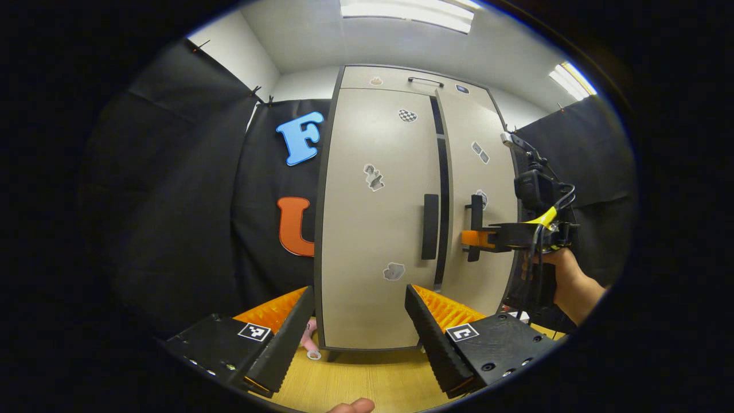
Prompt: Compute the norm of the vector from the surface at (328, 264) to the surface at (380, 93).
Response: Approximately 18.1 in.

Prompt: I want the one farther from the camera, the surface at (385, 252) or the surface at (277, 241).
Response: It would be the surface at (277, 241).

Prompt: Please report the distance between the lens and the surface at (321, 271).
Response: Approximately 13.1 in.

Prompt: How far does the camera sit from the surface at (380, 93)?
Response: Approximately 14.6 in.

